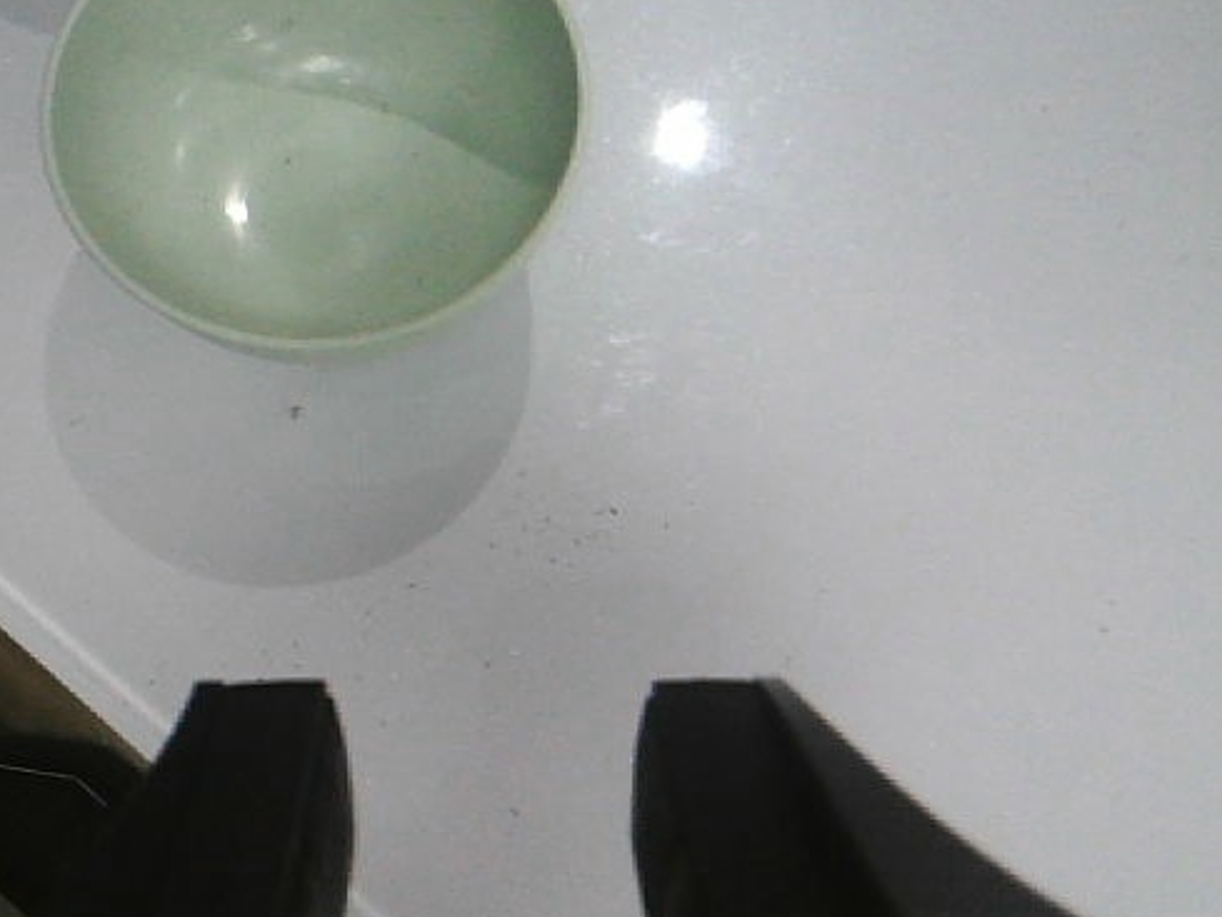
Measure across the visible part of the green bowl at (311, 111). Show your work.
True size ≈ 13.0 cm
Opposite edges: (46, 113), (578, 113)
Apparent size = 578 - 46 = 532 px
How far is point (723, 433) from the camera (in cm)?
33.9
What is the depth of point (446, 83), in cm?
35.4
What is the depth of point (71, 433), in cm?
34.1
